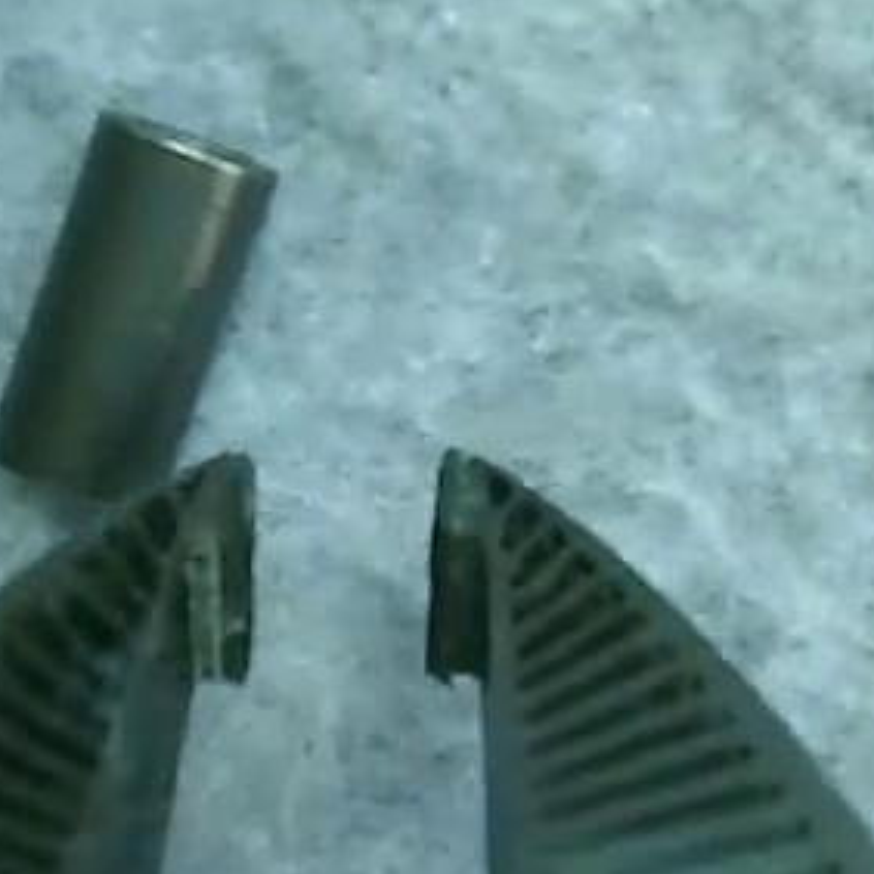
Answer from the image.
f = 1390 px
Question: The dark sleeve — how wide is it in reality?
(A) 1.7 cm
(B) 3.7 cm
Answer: A

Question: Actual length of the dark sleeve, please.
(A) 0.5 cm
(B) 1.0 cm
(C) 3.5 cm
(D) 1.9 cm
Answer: C

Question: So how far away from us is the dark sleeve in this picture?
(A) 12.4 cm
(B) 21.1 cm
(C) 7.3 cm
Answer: A

